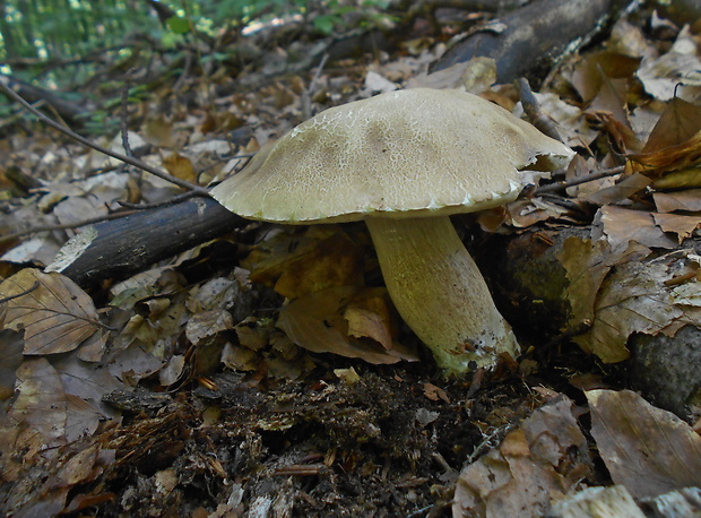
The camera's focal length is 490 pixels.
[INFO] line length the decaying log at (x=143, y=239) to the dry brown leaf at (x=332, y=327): 10.8 cm
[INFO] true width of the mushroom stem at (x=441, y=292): 4.0 cm
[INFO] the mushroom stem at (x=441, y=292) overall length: 8.1 cm
